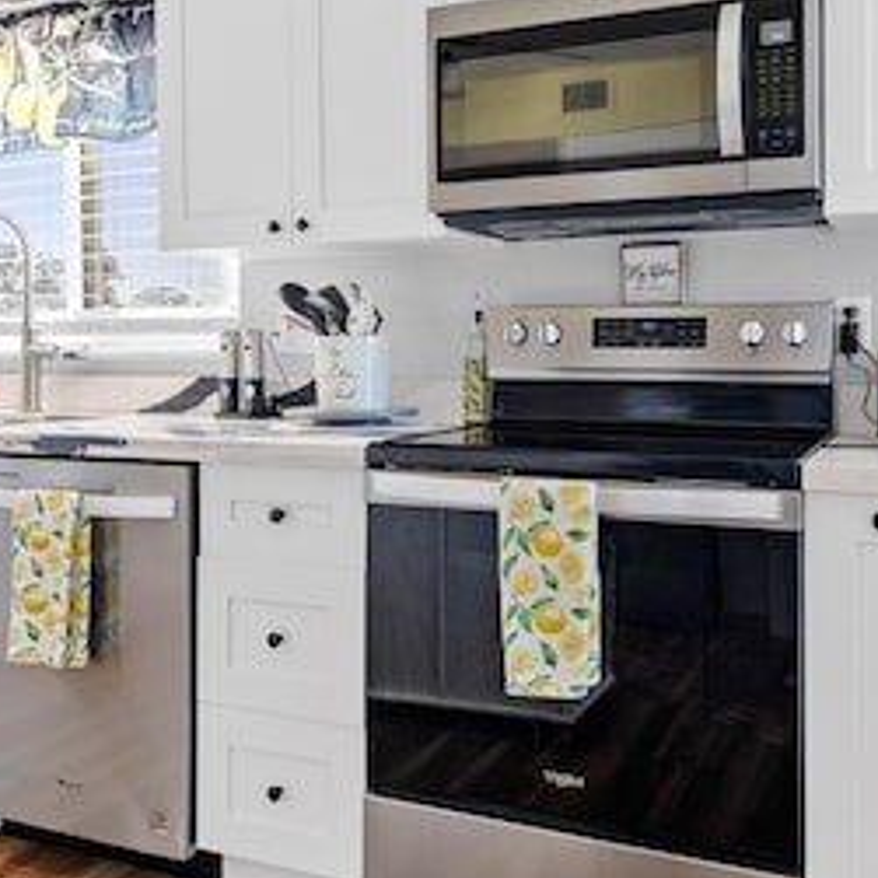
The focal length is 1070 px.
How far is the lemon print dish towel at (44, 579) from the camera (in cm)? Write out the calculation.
Edge pixels: (50, 488), (49, 669)
Physical size: about 37.7 cm
Apparent size = sqrt((50 - 49)^2 + (669 - 488)^2) = 181 px
Distance from the camera = focal length * physical size / apparent size = 1070 * 37.7 / 181 = 222.9 cm
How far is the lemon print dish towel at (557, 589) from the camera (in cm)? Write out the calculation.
Edge pixels: (551, 478), (550, 702)
Physical size: about 37.6 cm
Apparent size = sqrt((551 - 550)^2 + (702 - 478)^2) = 224 px
Distance from the camera = focal length * physical size / apparent size = 1070 * 37.6 / 224 = 179.6 cm
